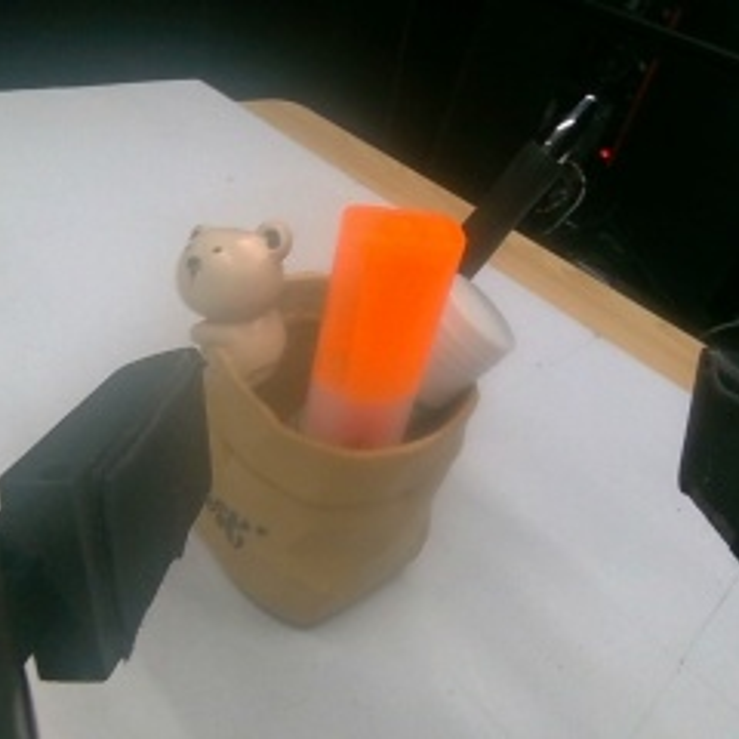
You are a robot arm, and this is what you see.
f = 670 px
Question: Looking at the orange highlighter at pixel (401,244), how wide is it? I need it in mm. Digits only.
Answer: 23

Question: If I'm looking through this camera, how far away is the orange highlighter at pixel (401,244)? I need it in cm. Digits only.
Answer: 12.6

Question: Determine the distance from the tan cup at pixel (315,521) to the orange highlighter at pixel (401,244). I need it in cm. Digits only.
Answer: 7.8

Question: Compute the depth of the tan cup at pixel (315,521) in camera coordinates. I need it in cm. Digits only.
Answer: 16.8

